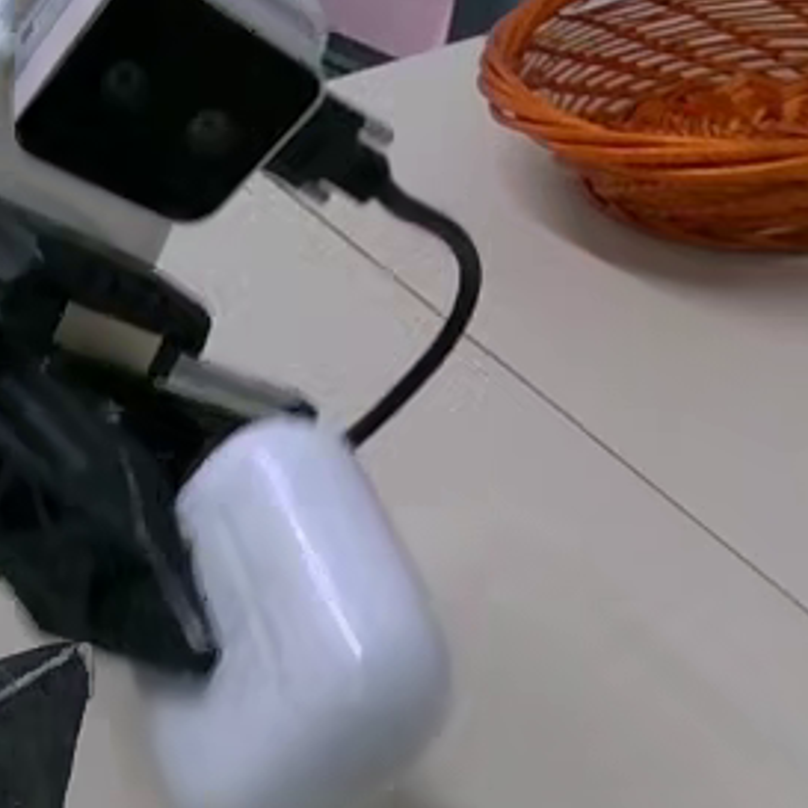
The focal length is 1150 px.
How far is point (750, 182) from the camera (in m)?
0.492
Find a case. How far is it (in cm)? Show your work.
Position in the image: (300, 625)
Opposite edges: (149, 702), (410, 562)
Apparent size = sqrt((410 - 149)^2 + (702 - 562)^2) = 296 px
True size ≈ 3.7 cm
Depth = focal length * true size / apparent size = 1150 * 3.7 / 296 = 14.4 cm
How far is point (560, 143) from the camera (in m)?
0.527
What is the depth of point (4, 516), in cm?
16.1
